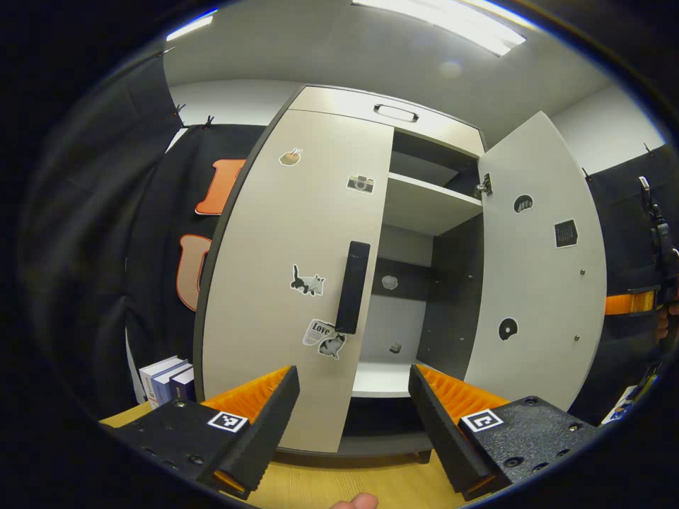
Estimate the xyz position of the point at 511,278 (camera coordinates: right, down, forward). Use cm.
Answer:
(30.8, 4.7, 31.9)

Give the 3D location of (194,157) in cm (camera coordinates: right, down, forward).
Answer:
(-69.7, -52.0, 81.6)

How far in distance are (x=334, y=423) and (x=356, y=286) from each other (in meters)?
0.292

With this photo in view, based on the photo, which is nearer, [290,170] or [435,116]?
[290,170]

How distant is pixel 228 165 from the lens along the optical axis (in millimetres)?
824

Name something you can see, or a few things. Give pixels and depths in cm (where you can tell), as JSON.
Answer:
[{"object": "shelves", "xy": [428, 205], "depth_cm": 49.4}, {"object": "shoe cabinet", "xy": [399, 113], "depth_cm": 45.4}, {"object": "wooden floor", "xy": [357, 481]}, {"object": "black vertical handle", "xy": [353, 286], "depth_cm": 31.4}]

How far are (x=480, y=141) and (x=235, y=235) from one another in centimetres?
65.5

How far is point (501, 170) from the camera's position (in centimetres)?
36.5

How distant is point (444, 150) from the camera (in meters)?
0.472

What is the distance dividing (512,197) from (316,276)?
0.405 metres

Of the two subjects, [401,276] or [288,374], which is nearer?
[288,374]

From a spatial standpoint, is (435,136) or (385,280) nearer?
(435,136)

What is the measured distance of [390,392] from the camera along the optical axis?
0.352m

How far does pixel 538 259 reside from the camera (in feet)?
0.851

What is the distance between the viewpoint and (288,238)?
35.3 cm

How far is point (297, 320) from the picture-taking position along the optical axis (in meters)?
0.330

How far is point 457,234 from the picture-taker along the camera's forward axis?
56.1cm

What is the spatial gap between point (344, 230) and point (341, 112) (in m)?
0.344
